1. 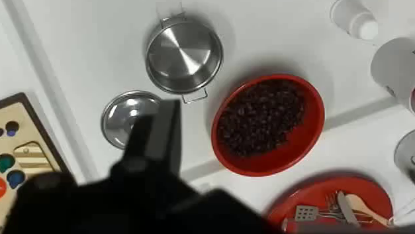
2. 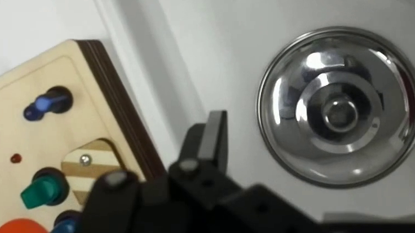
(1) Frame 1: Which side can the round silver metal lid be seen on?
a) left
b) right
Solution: a
